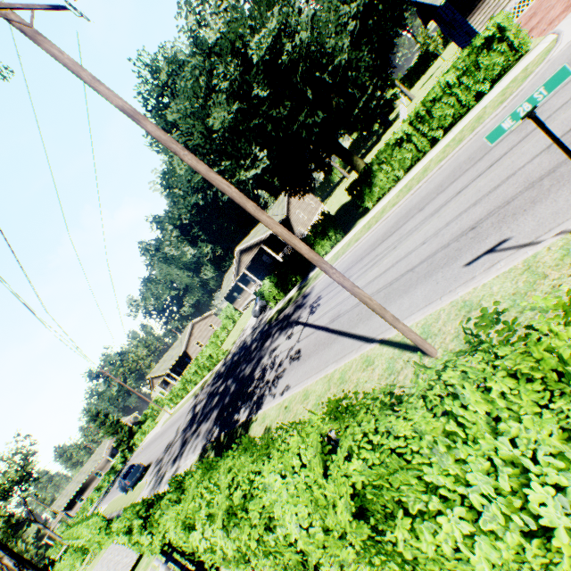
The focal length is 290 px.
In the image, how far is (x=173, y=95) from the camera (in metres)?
50.1

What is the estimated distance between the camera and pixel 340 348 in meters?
9.22

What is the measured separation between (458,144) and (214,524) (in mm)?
14852

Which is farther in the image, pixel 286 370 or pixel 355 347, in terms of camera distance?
pixel 286 370

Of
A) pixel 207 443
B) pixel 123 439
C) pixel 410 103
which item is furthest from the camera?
pixel 123 439

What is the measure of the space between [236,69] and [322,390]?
14.3 m

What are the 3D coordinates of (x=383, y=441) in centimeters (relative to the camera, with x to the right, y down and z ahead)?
(87, 138, 253)

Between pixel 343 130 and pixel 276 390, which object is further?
pixel 343 130

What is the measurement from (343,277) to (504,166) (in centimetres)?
656

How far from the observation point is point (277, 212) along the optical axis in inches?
1534

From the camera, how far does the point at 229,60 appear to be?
503 inches

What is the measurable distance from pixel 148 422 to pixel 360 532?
60665 mm

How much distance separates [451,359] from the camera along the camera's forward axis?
8.27 ft

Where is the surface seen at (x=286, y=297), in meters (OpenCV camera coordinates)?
(0.11, 0.98, 23.14)

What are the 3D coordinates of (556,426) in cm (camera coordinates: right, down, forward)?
(150, 78, 158)

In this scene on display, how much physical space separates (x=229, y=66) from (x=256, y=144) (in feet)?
10.9

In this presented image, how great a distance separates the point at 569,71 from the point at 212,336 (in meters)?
46.0

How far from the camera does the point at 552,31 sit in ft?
36.8

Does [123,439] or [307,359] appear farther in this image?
[123,439]

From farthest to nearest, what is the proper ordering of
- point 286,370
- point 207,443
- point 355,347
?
point 207,443 → point 286,370 → point 355,347

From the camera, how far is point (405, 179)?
15.6 m

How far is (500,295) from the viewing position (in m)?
4.98

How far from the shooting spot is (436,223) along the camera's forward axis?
9.14m
